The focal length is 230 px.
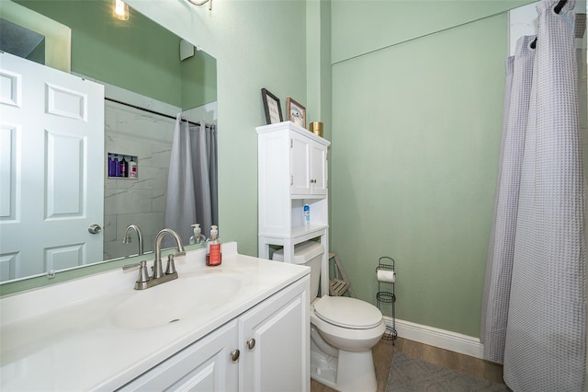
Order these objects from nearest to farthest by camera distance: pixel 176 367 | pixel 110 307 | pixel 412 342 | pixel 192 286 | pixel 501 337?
pixel 176 367, pixel 110 307, pixel 192 286, pixel 501 337, pixel 412 342

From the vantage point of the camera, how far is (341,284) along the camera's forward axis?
6.86ft

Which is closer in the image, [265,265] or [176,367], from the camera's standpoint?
[176,367]

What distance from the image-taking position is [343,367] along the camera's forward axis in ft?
4.68

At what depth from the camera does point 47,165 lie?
709 millimetres

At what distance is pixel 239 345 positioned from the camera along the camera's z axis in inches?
27.9

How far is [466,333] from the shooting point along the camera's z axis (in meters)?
1.75

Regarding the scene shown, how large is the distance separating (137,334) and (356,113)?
2.15m

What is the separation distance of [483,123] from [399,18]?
3.62 ft

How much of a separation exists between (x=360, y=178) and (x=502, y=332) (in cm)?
139

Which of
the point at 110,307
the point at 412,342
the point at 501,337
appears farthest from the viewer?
the point at 412,342

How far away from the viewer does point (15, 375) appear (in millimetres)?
429

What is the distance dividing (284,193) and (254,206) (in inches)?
8.5

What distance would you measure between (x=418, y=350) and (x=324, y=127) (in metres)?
1.95

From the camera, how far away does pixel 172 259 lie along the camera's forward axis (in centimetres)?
93

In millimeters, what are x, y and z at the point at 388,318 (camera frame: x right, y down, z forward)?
(806, 1049, 2010)

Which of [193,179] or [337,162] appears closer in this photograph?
[193,179]

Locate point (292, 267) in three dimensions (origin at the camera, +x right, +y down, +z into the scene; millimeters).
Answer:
(-6, 327, 1080)

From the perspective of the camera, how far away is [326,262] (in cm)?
180

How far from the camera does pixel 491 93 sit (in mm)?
1678

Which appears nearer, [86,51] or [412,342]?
[86,51]

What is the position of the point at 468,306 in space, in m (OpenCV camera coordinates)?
(1.30, 0.83, 1.75)

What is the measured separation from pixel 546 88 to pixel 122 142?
1976mm
